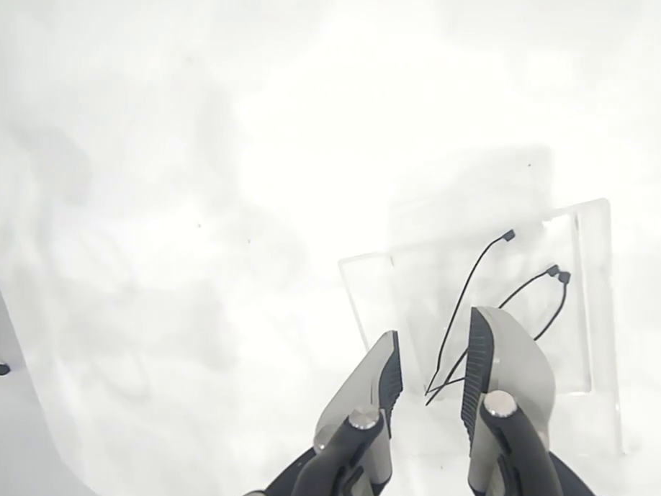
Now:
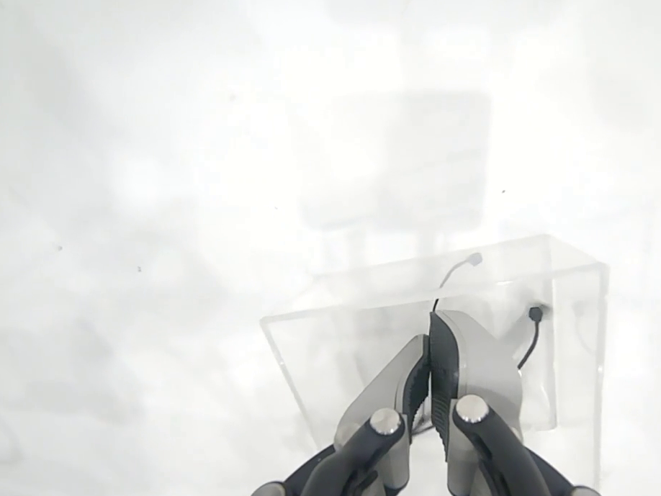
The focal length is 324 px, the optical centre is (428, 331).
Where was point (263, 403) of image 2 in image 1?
[327, 357]
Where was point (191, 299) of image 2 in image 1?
[282, 265]
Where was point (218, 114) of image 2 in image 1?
[315, 119]
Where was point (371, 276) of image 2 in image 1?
[421, 243]
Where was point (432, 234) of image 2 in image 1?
[473, 206]
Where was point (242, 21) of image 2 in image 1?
[337, 49]
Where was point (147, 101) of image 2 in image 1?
[268, 113]
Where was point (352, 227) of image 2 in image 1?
[408, 202]
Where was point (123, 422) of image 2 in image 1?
[223, 369]
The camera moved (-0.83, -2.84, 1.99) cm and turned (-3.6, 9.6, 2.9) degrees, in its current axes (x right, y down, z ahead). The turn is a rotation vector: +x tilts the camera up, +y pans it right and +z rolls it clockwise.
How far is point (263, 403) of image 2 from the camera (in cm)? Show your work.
Match in image 1: (327, 357)
Lens distortion: small
Corrected for the turn = (327, 357) rotated by (3.6, -9.6, -2.9) degrees = (265, 344)
Shift in y = 344 - 403 = -59 px
Pixels from centre = 344 - 331 = 13 px
Depth = (focal length · move down - pixels from centre · move ahead) / shift = (324 · (-2.84) - 13 · 1.99) / (-59) = (-920.16 - 25.87) / (-59) = -946.03 / (-59) = 16.0 cm
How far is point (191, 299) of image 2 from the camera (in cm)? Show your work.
Match in image 1: (282, 265)
Lens distortion: small
Corrected for the turn = (282, 265) rotated by (3.6, -9.6, -2.9) degrees = (203, 246)
Shift in y = 246 - 299 = -53 px
Pixels from centre = 246 - 331 = -85 px
Depth = (focal length · move down - pixels from centre · move ahead) / shift = (324 · (-2.84) - (-85) · 1.99) / (-53) = (-920.16 - (-169.15)) / (-53) = -751.01 / (-53) = 14.2 cm
